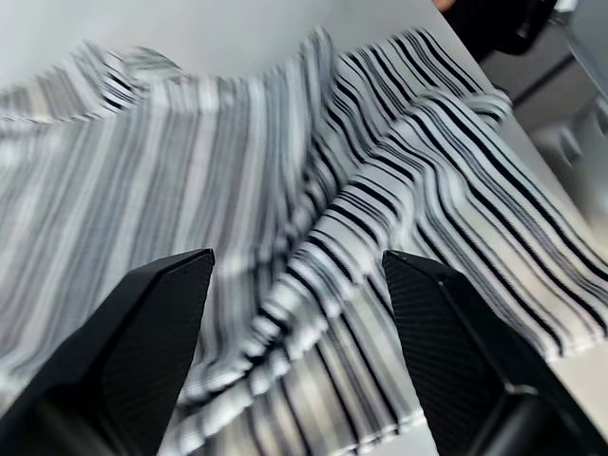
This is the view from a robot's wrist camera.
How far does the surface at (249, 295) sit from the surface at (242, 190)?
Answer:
Straight line: 6.8 cm.
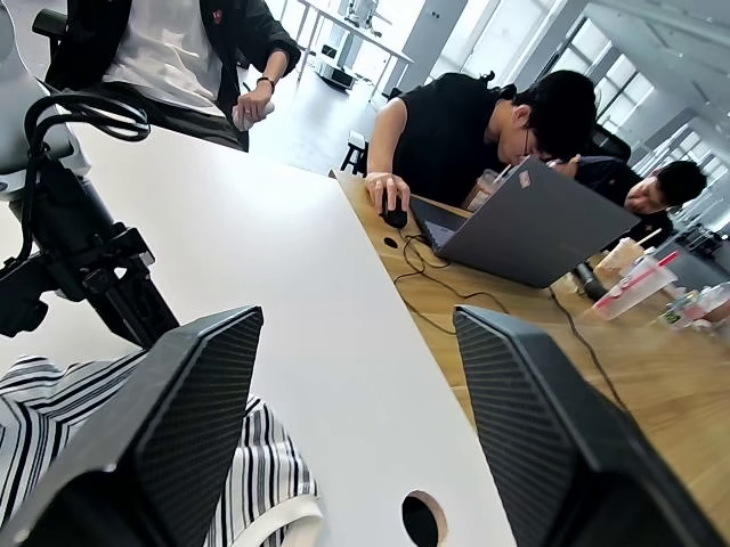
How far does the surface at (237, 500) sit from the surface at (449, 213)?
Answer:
Straight line: 79.7 cm.
